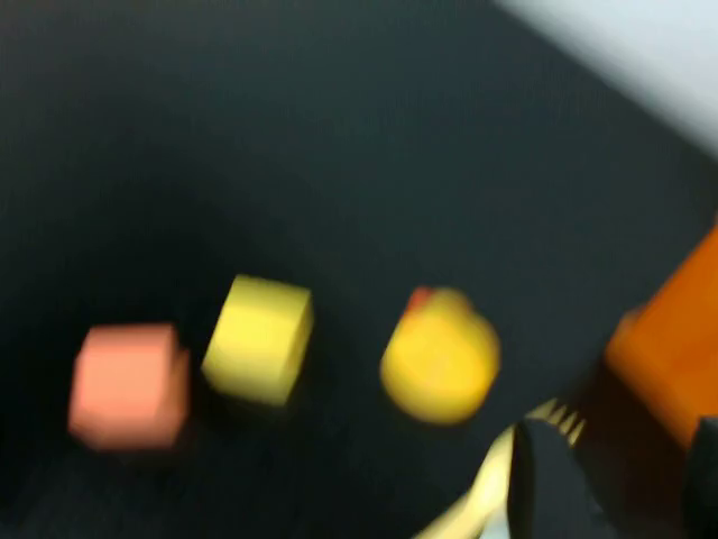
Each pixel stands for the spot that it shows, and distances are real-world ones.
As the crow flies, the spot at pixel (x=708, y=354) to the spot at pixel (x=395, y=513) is 15.1 cm.
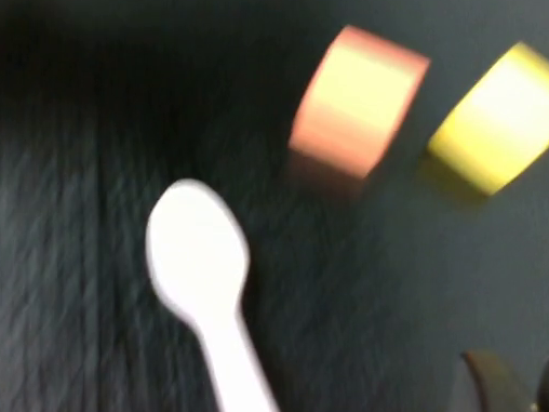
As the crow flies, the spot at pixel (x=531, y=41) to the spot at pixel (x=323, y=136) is 12.2 cm.
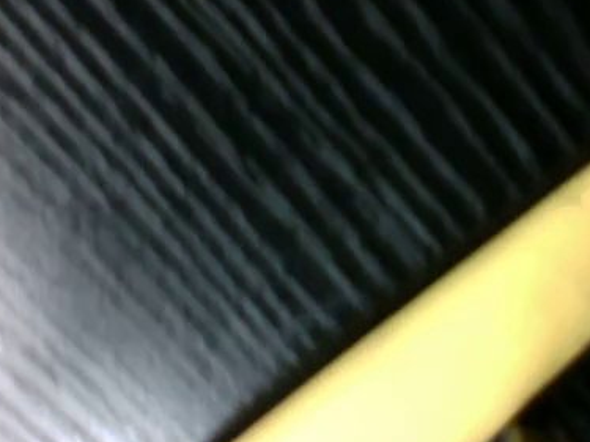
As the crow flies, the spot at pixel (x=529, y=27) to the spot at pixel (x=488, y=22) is 0.5 cm.
